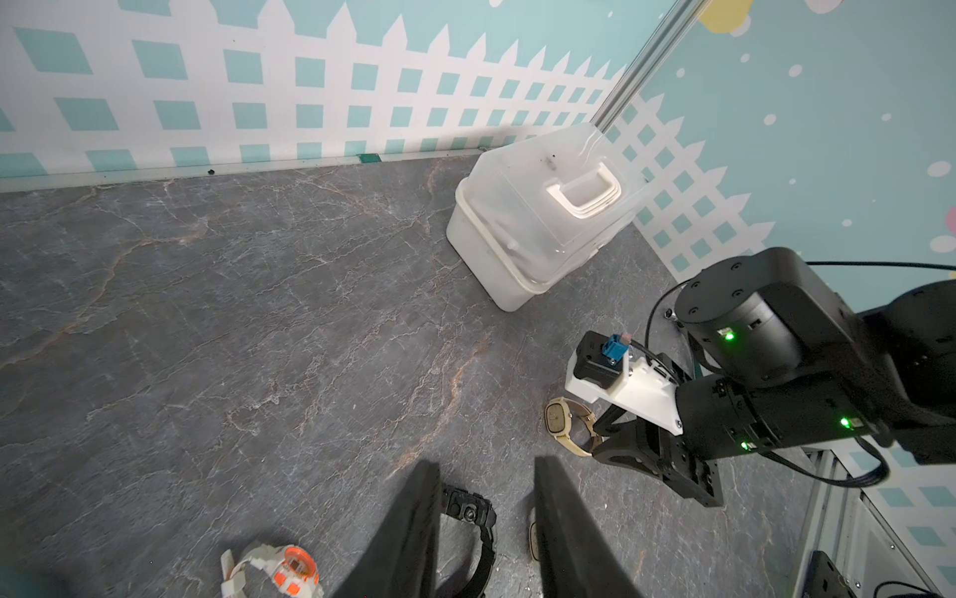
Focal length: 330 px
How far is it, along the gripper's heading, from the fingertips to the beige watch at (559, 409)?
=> 21.1 centimetres or so.
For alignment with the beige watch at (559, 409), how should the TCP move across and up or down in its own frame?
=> The gripper should go 8.5 centimetres to the right and 19.0 centimetres down.
